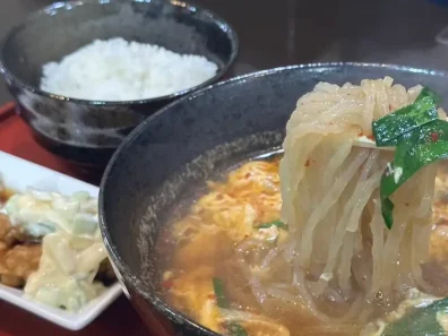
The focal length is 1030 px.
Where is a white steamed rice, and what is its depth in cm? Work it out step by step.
Pixel: (125, 72)
Opposite edges: (43, 75), (215, 68)
Size in pixels = sqrt((215 - 43)**2 + (75 - 68)**2) = 172 px
Physical size ~ 9.0 cm
Depth = focal length * physical size / size in pixels = 1030 * 9.0 / 172 = 53.9 cm
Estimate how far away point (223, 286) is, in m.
0.39
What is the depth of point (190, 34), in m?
0.56
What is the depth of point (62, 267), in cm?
39.7
